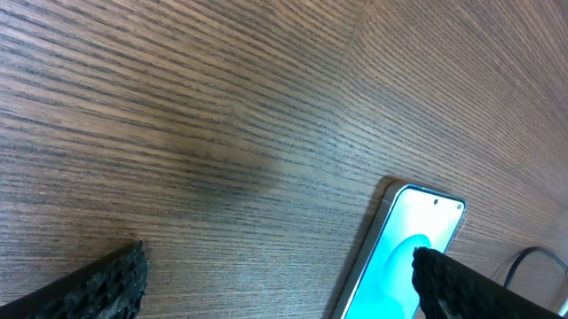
Q: How far does the arm still need to advance before the fingertips are even with the phone at pixel (x=419, y=217) in millimetres? No need to be exact.
A: 56
Q: Lateral shift needed to align the end effector with the phone at pixel (x=419, y=217) in millimetres? No need to be exact. Use signs: + is right.
A: +74
